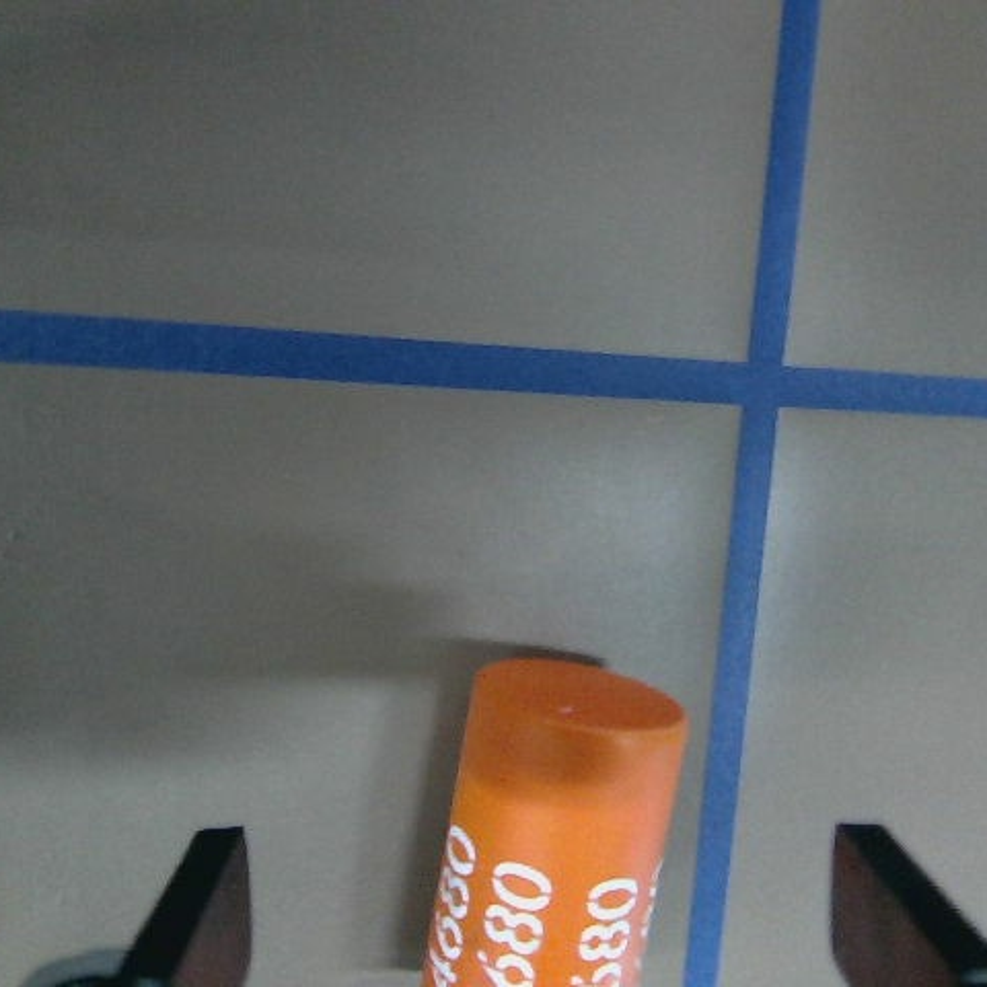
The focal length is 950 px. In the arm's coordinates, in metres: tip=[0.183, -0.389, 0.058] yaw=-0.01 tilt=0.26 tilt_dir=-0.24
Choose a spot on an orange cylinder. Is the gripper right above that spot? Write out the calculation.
Orange cylinder: at (574, 749)
Where the gripper would land: (490, 755)
Gap right in the image ≈ 0.014 m
Gap up in the image ≈ 0.004 m
Image right, in the arm's axes = (cos(yaw), sin(yaw)) = (cos(-0.01), sin(-0.01)) = (1.000, -0.010)
Image up, in the arm's axes = (-sin(yaw), cos(yaw)) = (0.010, 1.000)
Move = gap right × image right + gap up × image up = 0.014 × (1.000, -0.010) + 0.004 × (0.010, 1.000) = (0.014, 0.004) m
Goal = tip + move = (0.183, -0.389) + (0.014, 0.004) = (0.197, -0.385) m
Length of the move = √(0.014² + 0.004²) = 0.015 m
Lined up (within 0.02 m)? 0.015 < 0.02, so yes
